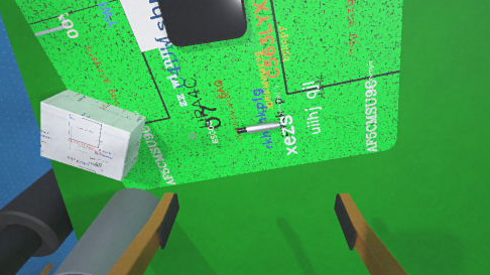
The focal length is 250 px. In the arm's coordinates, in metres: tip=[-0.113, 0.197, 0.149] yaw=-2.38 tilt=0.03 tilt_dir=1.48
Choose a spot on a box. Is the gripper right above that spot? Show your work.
Box: pixel (90, 134)
Going straight down, the gripper lands at: (258, 119)
Error right in the image ≈ -0.160 m
Error up in the image ≈ 0.000 m
Image right, in the arm's axes = (cos(yaw), sin(yaw)) = (cos(-2.38), sin(-2.38)) = (-0.724, -0.690)
Image up, in the arm's axes = (-sin(yaw), cos(yaw)) = (0.690, -0.724)
Move = error right × image right + error up × image up = -0.160 × (-0.724, -0.690) + 0.000 × (0.690, -0.724) = (0.116, 0.110) m
Target = tip + move = (-0.113, 0.197) + (0.116, 0.110) = (0.003, 0.307) m
Length of the move = √(0.116² + 0.110²) = 0.160 m
Lined up (within 0.02 m)? 0.160 ≥ 0.02, so no
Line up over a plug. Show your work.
Plug: pixel (259, 127)
Going straight down, the gripper lands at: (258, 119)
Error right in the image ≈ 0.002 m
Error up in the image ≈ -0.006 m
Image right, in the arm's axes = (cos(yaw), sin(yaw)) = (cos(-2.38), sin(-2.38)) = (-0.724, -0.690)
Image up, in the arm's axes = (-sin(yaw), cos(yaw)) = (0.690, -0.724)
Move = error right × image right + error up × image up = 0.002 × (-0.724, -0.690) + (-0.006) × (0.690, -0.724) = (-0.006, 0.003) m
Target = tip + move = (-0.113, 0.197) + (-0.006, 0.003) = (-0.119, 0.200) m
Length of the move = √((-0.006)² + 0.003²) = 0.007 m
Already lined up (within 0.02 m)? 0.007 < 0.02, so yes
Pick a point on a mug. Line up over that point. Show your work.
Mug: pixel (101, 246)
Going straight down, the gripper lands at: (258, 119)
Error right in the image ≈ -0.151 m
Error up in the image ≈ -0.098 m
Image right, in the arm's axes = (cos(yaw), sin(yaw)) = (cos(-2.38), sin(-2.38)) = (-0.724, -0.690)
Image up, in the arm's axes = (-sin(yaw), cos(yaw)) = (0.690, -0.724)
Move = error right × image right + error up × image up = -0.151 × (-0.724, -0.690) + (-0.098) × (0.690, -0.724) = (0.042, 0.175) m
Target = tip + move = (-0.113, 0.197) + (0.042, 0.175) = (-0.071, 0.372) m
Length of the move = √(0.042² + 0.175²) = 0.180 m
Already lined up (within 0.02 m)? 0.180 ≥ 0.02, so no
